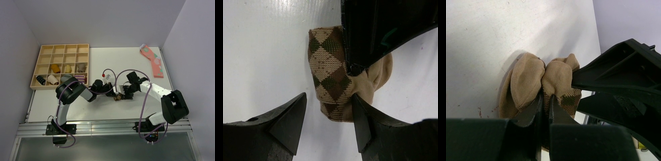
From the lens, the socks near (327, 63) is about 12.7 cm away.
The distance between the lens and the spot at (312, 118) is 19.0 cm.
Of the spot at (399, 79) and the spot at (230, 61), the more remote from the camera is the spot at (399, 79).
The camera is separated from the spot at (311, 102) by 18.3 cm.
The spot at (250, 138) lies at roughly 5.3 cm from the camera.
The distance from the socks near (327, 63) to the spot at (430, 91) is 17.4 cm.
From the viewpoint of this photo, the spot at (252, 91) is 16.9 cm away.
